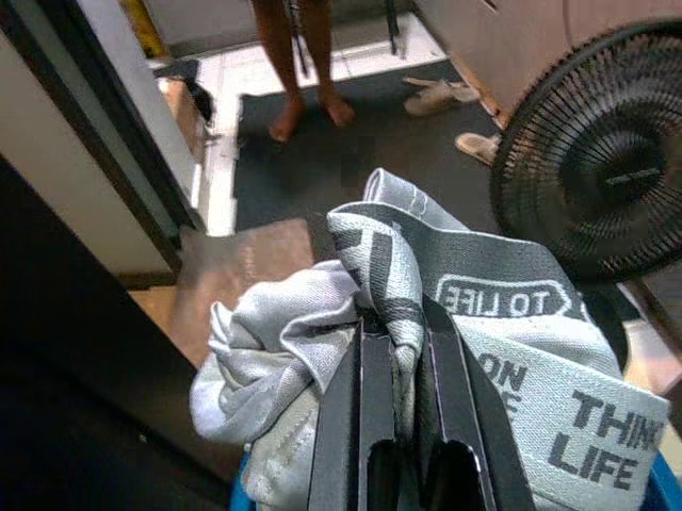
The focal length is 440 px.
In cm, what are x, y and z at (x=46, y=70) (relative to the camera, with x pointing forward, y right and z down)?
(72.6, -50.0, -31.0)

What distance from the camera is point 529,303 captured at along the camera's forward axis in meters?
0.131

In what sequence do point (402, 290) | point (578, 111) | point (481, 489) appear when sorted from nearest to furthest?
point (481, 489) < point (402, 290) < point (578, 111)

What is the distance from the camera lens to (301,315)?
4.84 inches

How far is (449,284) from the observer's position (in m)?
0.130

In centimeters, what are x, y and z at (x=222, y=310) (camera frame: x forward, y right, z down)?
(15.2, -4.3, 1.9)

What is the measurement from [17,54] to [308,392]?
87.2 cm

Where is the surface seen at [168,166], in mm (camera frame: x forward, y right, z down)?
(1078, -437, -221)

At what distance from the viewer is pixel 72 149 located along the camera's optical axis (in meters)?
0.837

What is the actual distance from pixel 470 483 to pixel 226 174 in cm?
141.8

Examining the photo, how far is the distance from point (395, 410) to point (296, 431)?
3.7cm

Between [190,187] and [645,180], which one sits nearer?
[645,180]

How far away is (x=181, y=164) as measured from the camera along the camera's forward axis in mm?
1160

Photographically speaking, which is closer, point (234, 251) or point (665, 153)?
point (665, 153)

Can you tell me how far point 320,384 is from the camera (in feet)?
0.330

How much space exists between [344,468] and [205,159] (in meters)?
1.490

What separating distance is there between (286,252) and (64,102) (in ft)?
1.881

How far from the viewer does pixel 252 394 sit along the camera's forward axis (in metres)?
0.118

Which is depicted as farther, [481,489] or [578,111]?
[578,111]

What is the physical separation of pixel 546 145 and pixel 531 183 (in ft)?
0.171

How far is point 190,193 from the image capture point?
3.855 feet

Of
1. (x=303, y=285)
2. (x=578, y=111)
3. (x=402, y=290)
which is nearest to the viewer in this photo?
(x=402, y=290)

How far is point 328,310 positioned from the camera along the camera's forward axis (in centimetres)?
11.8
